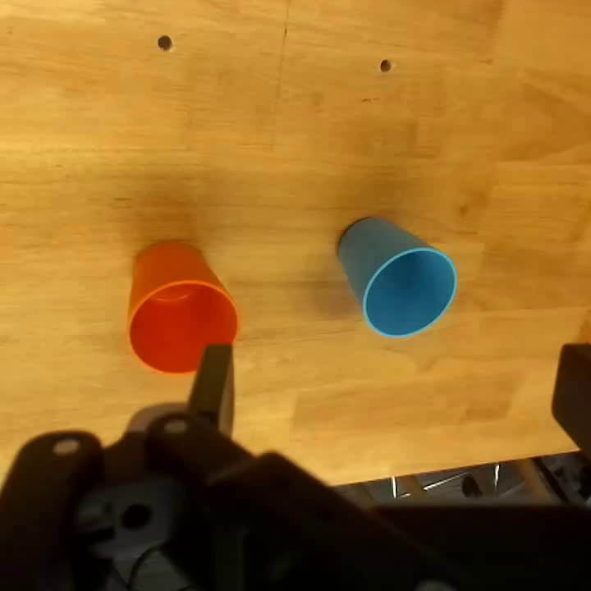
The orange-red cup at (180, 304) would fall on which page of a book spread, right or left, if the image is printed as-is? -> Left.
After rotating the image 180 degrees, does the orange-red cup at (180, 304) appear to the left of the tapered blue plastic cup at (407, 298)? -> No.
